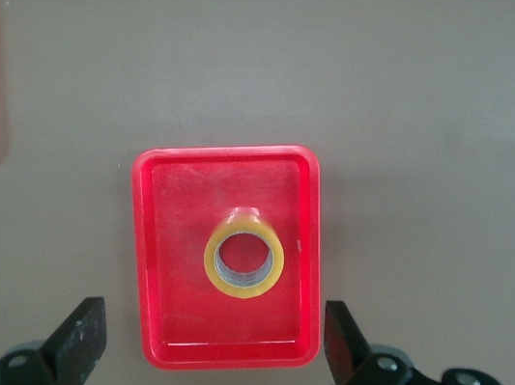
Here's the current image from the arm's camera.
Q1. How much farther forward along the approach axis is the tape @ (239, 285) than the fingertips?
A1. Around 35.4 cm.

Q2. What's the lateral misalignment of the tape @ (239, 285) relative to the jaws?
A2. Right by 0.9 cm.

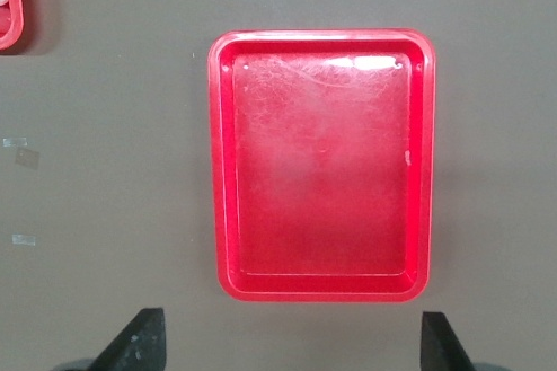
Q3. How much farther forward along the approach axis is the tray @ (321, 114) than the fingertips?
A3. Around 39.3 cm.

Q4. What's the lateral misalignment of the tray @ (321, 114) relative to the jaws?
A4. Right by 0.9 cm.

